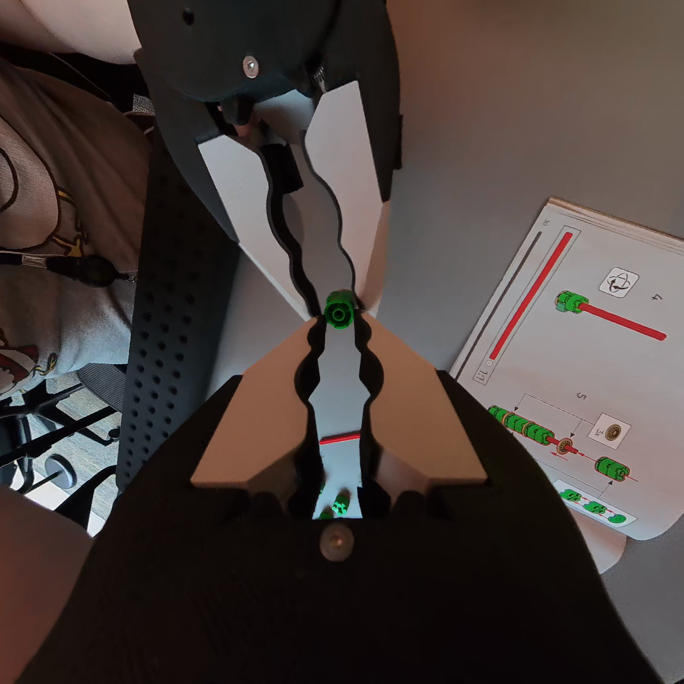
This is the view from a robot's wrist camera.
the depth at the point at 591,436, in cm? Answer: Approx. 20.7 centimetres
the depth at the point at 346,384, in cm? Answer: Approx. 26.6 centimetres
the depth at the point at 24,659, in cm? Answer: Approx. 15.8 centimetres
